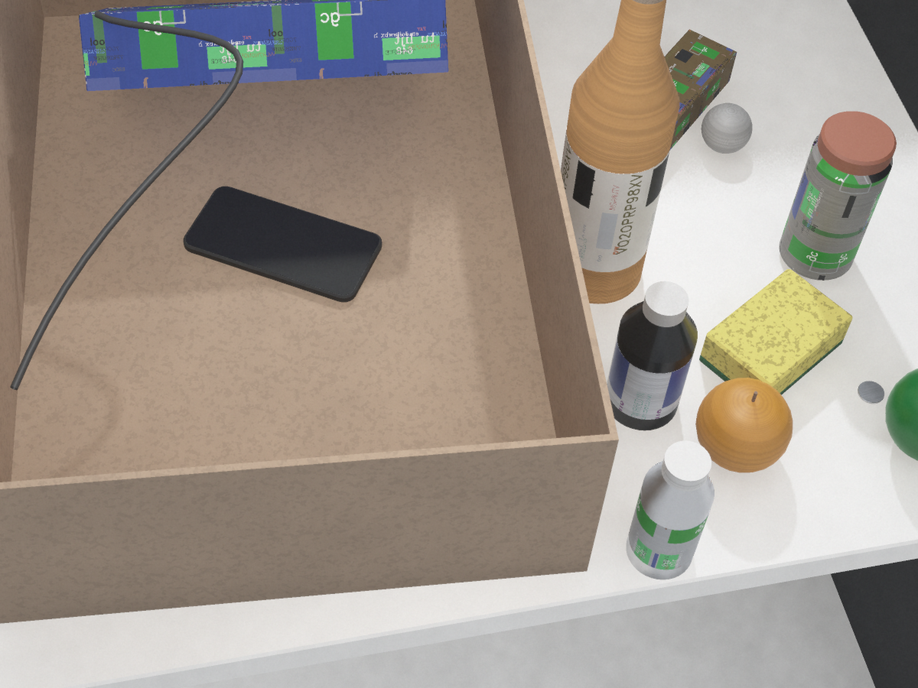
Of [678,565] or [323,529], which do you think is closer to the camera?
[323,529]

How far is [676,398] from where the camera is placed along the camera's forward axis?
1056mm

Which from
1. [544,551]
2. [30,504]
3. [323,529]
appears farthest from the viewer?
[544,551]

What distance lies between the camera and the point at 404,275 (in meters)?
1.149

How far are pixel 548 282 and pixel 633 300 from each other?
12.4 centimetres

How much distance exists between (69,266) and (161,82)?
165mm

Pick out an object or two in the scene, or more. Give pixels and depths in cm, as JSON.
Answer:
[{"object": "bottle", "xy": [671, 512], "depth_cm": 93.4}, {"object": "coin", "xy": [870, 392], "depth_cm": 110.1}]

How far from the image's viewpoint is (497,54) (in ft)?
4.010

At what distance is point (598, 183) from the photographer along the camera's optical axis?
103.5 cm

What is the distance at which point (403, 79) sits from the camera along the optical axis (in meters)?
1.280

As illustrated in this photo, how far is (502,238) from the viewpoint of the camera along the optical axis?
1176mm

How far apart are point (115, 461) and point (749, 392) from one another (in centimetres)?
45.3

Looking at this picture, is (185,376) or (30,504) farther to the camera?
(185,376)

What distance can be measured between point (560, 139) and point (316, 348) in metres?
0.303

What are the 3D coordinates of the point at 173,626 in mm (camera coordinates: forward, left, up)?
(968, 191, -189)

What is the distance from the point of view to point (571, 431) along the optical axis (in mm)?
998

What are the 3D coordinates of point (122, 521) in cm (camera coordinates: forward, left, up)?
(87.6, 20.3, -10.7)

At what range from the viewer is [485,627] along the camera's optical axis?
3.262 ft
